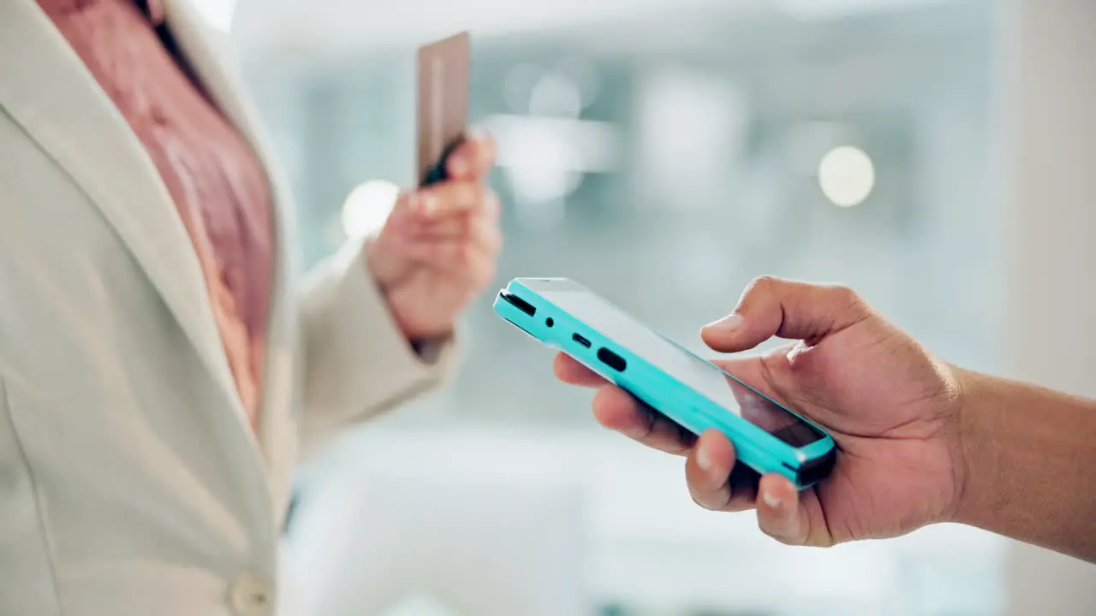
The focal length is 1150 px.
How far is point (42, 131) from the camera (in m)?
0.430
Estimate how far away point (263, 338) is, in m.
0.544
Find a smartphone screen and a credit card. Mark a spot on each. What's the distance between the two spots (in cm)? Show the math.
Smartphone screen: pixel (681, 363), depth ≈ 47.4 cm
Credit card: pixel (442, 103), depth ≈ 58.2 cm
Difference across the image ≈ 16.6 cm
Depth difference = 58.2 − 47.4 = 10.8 cm
Straight-line distance = √(difference across the image² + depth difference²) = √(16.6² + 10.8²) = 19.8 cm
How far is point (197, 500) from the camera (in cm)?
47.8
